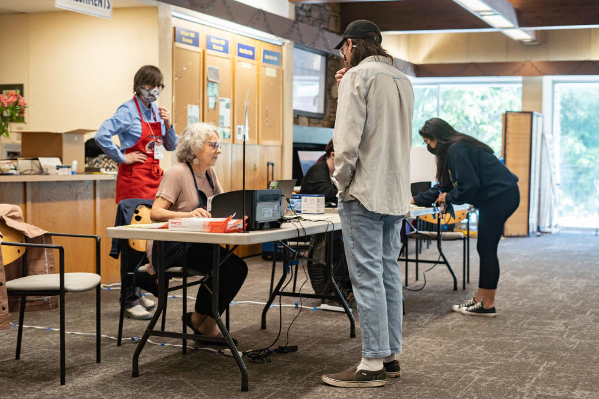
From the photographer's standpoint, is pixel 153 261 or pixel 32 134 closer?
pixel 153 261

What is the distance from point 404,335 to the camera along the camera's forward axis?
157 inches

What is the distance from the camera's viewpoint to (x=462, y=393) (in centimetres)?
291

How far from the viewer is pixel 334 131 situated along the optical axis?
2969 mm

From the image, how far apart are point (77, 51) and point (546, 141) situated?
748cm

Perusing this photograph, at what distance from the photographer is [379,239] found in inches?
117

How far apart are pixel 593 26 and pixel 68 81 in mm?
6658

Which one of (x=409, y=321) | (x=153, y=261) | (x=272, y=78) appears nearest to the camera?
(x=153, y=261)

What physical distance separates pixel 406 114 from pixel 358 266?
72 centimetres

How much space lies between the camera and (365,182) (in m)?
2.88

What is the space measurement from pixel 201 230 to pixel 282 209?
1.62ft

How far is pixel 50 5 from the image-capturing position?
5.84 metres

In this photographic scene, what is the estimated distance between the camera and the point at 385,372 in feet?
10.1

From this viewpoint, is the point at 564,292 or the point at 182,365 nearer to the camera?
the point at 182,365

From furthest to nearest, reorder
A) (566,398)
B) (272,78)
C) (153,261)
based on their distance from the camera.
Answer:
(272,78) → (153,261) → (566,398)

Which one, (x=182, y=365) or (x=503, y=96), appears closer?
(x=182, y=365)

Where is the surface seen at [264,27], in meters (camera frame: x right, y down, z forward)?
(-0.37, -1.80, 6.95)

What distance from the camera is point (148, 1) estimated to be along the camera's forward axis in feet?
18.1

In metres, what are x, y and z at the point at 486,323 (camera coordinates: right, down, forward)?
(1.23, 0.81, 4.36)

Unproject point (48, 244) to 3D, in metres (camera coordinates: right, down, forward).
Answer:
(-1.26, 0.22, 3.33)

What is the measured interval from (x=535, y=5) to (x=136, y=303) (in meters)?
6.72

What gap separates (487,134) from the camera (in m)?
11.7

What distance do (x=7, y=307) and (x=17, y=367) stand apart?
25.0 inches
